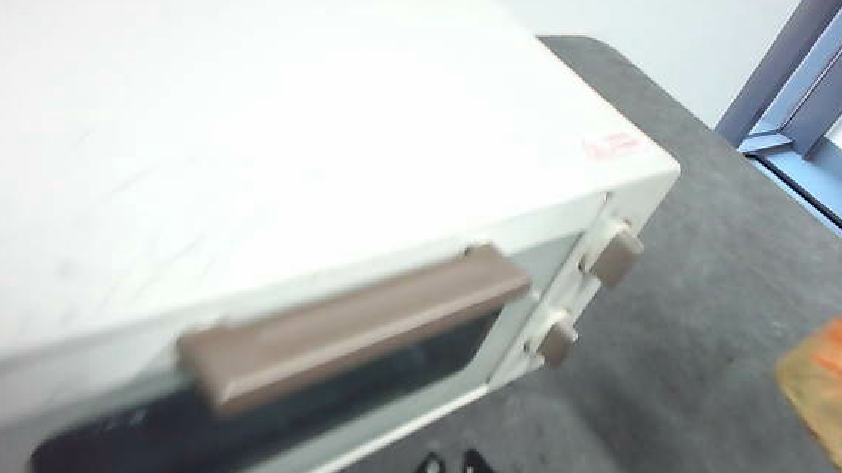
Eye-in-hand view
the beige handle near (356, 327) L/R = left
axial distance tip to the beige handle near (356, 327) (millimeters) = 90
